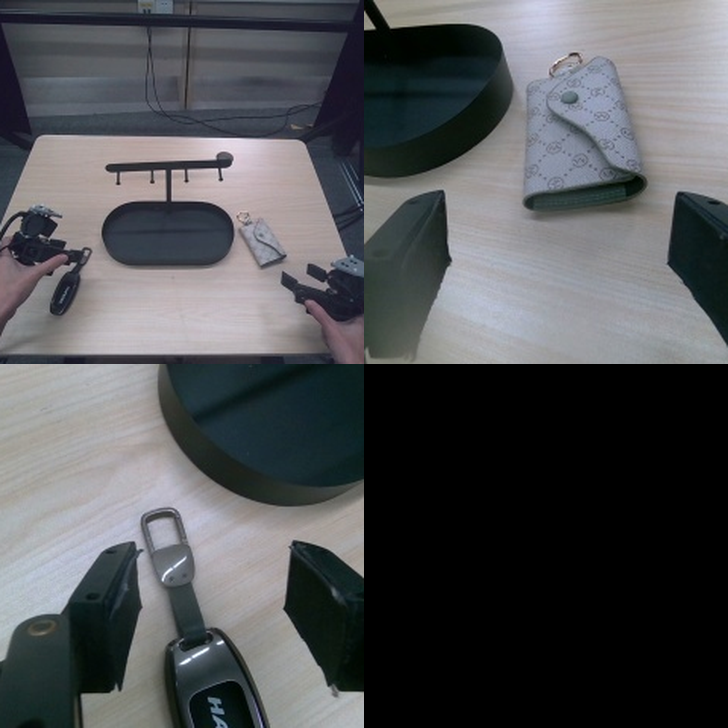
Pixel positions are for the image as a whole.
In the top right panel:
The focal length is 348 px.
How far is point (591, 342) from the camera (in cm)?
14.8
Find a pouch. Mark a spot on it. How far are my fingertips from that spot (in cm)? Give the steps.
Where the fingertips would meet: pixel (555, 211), depth ≈ 11.2 cm
Pouch: pixel (582, 144), depth ≈ 19.1 cm
Ahead = object depth − fingertip depth = 19.1 − 11.2 = 7.9 cm
Right of the fingertips ≈ 2.1 cm
Down from the fingertips ≈ -3.2 cm
Straight-line distance = √(ahead² + right² + down²) = √(7.9² + 2.1² + (-3.2)²) = 8.8 cm
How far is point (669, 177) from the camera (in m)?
0.190
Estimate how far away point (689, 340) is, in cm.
13.9
